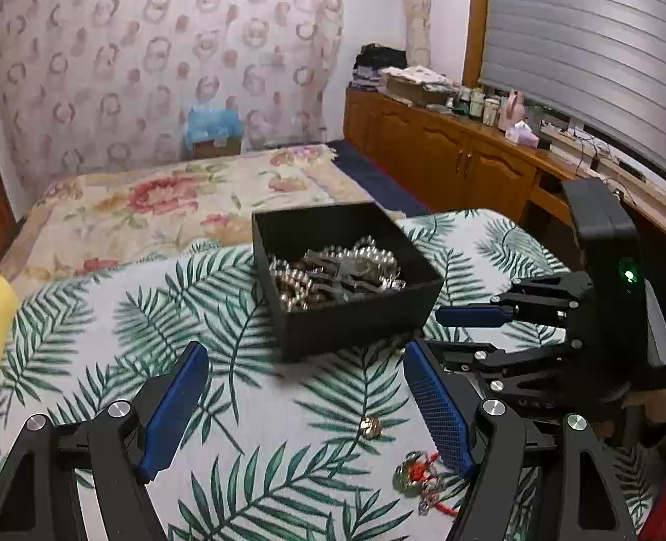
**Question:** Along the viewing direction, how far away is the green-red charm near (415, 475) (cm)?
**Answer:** 16.6

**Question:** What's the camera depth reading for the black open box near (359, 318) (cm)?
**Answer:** 22.5

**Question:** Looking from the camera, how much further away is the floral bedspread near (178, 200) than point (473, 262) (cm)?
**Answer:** 62.2

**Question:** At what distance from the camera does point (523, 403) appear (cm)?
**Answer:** 13.0

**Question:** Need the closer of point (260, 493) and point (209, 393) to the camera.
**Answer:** point (260, 493)

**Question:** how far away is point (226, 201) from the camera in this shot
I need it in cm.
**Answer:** 100.8

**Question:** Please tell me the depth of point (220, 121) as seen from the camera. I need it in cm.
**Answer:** 175.0

